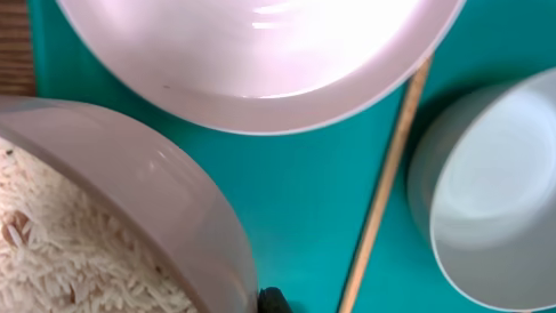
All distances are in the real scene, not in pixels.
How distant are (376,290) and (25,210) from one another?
19.6cm

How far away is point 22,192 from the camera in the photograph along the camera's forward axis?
0.356 feet

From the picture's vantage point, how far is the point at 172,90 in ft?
0.56

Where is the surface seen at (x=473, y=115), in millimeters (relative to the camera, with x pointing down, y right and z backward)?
(-17, 84, -166)

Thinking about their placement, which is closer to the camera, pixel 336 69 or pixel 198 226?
pixel 198 226

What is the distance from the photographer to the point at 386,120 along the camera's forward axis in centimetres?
20.2

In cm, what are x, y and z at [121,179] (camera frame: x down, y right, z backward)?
(0.4, -2.9, -6.6)

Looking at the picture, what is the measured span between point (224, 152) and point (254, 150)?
0.051 ft

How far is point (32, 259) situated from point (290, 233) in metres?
0.13

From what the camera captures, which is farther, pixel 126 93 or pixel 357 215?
pixel 357 215

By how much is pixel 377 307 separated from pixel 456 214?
75 mm

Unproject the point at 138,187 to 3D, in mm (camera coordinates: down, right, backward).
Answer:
(6, -26, -68)

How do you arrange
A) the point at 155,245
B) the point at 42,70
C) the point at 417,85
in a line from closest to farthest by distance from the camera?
the point at 155,245 → the point at 42,70 → the point at 417,85

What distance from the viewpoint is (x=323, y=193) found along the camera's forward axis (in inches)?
8.18

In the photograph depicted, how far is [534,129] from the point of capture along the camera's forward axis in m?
0.21

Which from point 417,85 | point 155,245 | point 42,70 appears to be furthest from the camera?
point 417,85

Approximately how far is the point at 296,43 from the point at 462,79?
0.301ft

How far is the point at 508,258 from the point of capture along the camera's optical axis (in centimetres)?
21.6

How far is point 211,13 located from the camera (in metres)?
0.17

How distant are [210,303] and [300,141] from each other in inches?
5.61

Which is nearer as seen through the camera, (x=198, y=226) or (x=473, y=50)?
(x=198, y=226)

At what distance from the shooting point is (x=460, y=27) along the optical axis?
7.66 inches

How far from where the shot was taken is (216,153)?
0.634 feet
